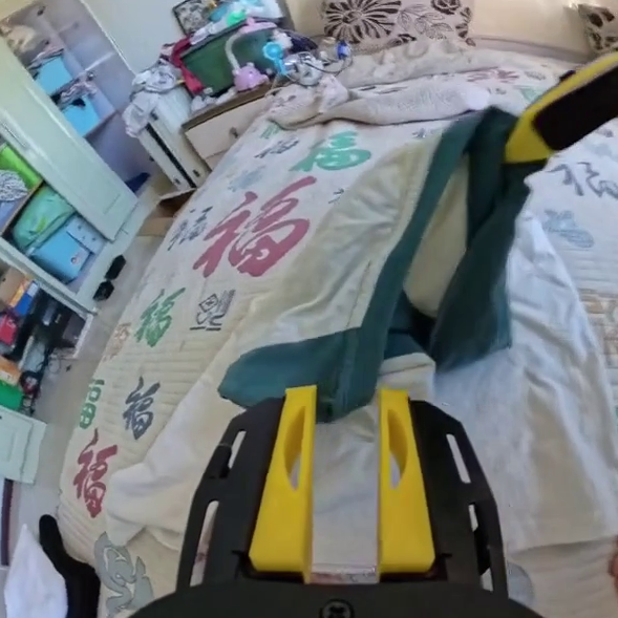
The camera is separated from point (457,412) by 7.8 in.
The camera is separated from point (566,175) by 12.3 in.
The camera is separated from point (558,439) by 6.0 in.
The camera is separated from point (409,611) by 1.2 in.
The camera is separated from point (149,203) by 83.3 in.
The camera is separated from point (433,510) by 2.3 in.
